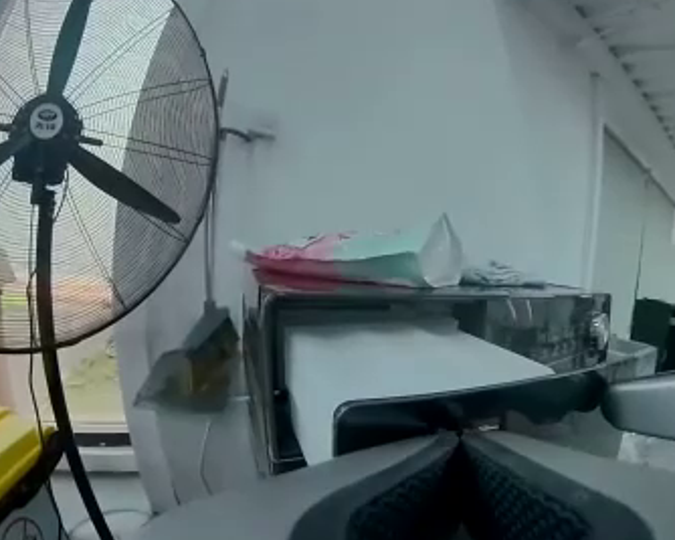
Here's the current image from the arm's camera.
Prompt: How far is the point at (647, 231) from where the picture was taken (m)?
Response: about 2.185 meters

Prompt: How far is the point at (229, 417) from where the picture was taken (m)?
Response: about 0.700 meters

Prompt: How far is the point at (433, 302) from where the picture was taken (m)?
Response: about 0.279 meters

